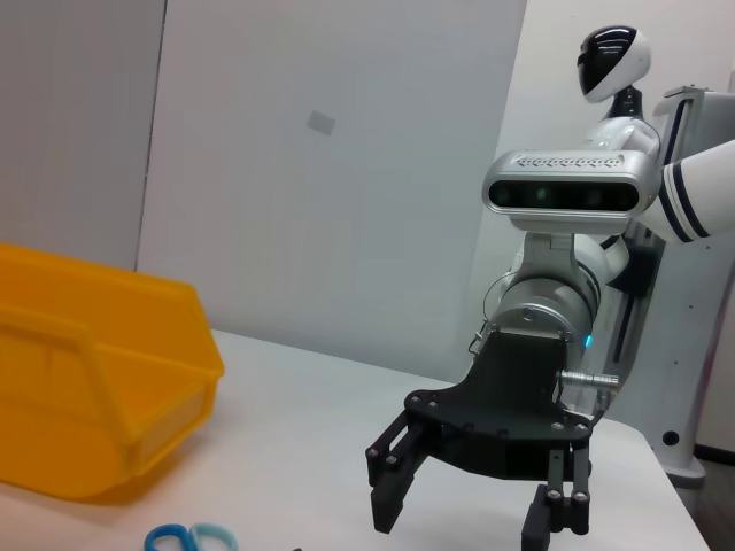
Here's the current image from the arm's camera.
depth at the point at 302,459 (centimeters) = 54.5
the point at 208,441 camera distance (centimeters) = 54.7
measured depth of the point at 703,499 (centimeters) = 188.7
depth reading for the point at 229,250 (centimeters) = 84.5
